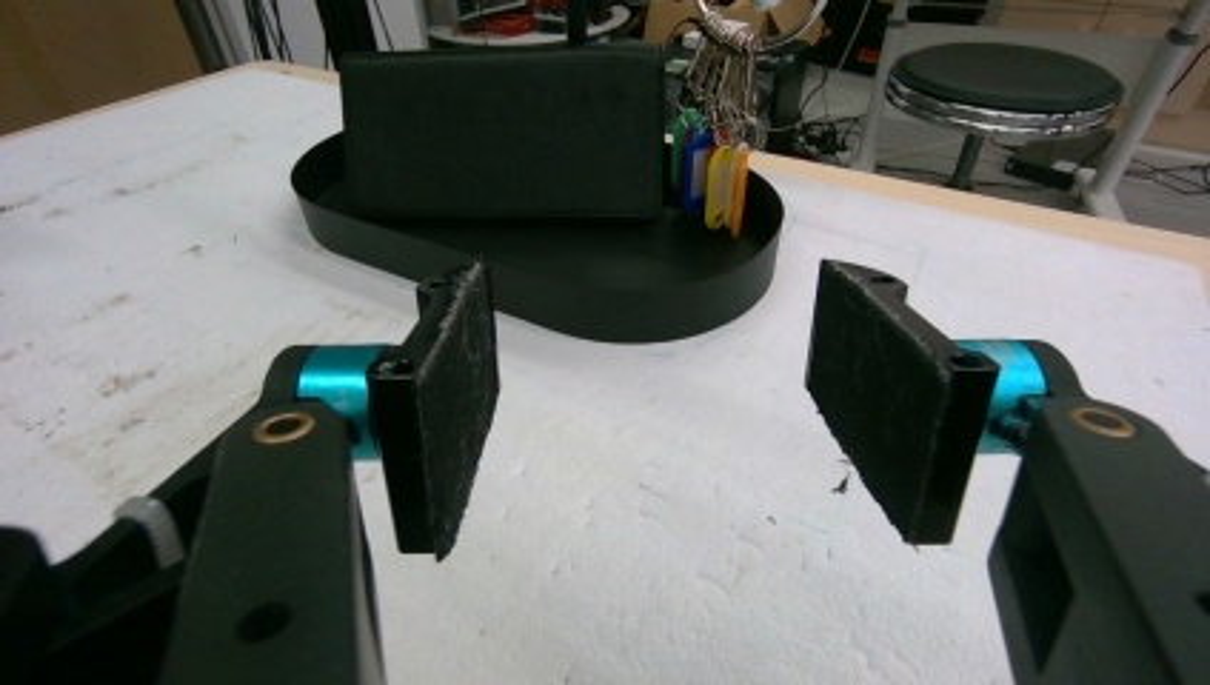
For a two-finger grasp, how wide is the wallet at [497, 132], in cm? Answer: approximately 9 centimeters
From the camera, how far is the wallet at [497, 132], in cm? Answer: approximately 35 centimeters
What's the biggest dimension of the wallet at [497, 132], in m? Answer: approximately 0.18 meters
